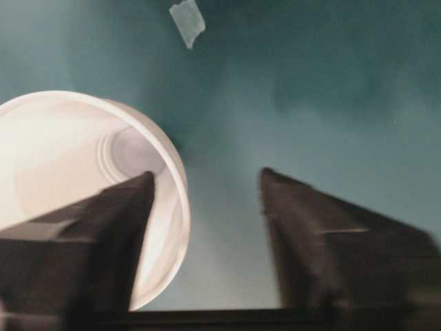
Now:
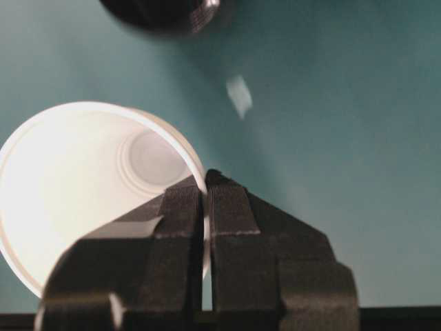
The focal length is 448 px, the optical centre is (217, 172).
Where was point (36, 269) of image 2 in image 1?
out of view
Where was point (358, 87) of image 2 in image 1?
[364, 15]
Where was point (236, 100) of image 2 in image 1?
[184, 28]
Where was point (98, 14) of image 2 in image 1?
out of view
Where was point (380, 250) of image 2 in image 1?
hidden
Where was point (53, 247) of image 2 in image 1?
out of view
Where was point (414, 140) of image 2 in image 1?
[437, 98]
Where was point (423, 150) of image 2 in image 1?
out of view
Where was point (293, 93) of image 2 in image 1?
[269, 20]
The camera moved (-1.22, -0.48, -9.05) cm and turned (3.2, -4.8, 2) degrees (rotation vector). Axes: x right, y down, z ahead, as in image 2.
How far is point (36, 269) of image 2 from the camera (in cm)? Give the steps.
Same point in image 1: out of view, so can't triangulate
Depth ≈ 16.6 cm
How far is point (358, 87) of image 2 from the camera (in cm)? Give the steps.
Same point in image 1: (364, 15)
Lens distortion: small
With the camera's turn undone = (364, 15) rotated by (-3.2, 4.8, -2) degrees = (398, 33)
Parallax in y = 33 - 87 = -54 px
Pixels from centre = 33 - 172 = -139 px
Depth = (focal length * move down - pixels from centre * move ahead) / parallax = (448 * (-0.48) - (-139) * (-9.05)) / (-54) = (-215.04 - 1257.95) / (-54) = -1472.99 / (-54) = 27.3 cm
